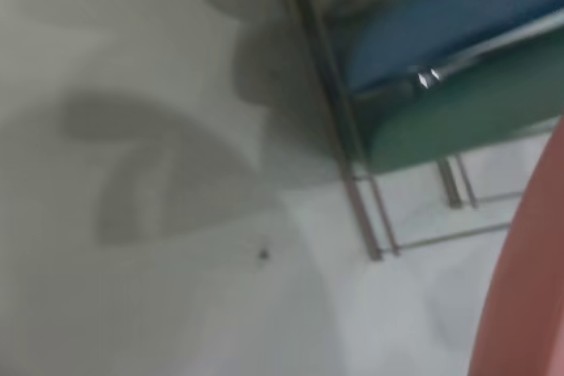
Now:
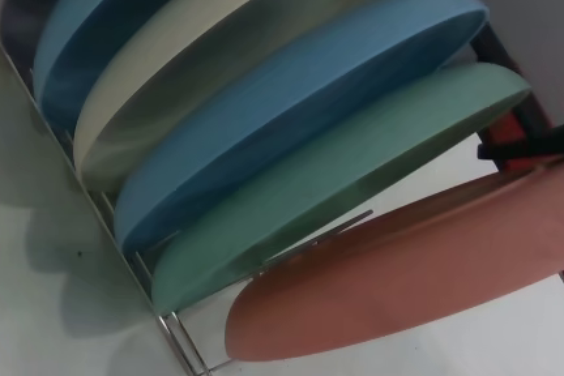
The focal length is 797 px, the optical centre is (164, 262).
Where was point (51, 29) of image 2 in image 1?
out of view
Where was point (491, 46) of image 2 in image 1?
out of view
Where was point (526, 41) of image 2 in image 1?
out of view
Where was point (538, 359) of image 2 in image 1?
out of view
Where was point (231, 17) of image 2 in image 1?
out of view
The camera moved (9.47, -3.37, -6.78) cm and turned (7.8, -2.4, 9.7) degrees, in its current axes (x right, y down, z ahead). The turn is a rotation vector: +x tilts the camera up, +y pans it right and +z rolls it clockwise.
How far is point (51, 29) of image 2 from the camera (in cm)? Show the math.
Match in image 1: out of view, so can't triangulate
Depth: about 33.3 cm
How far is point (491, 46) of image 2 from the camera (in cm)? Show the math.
Match in image 1: out of view, so can't triangulate
Depth: about 128.0 cm
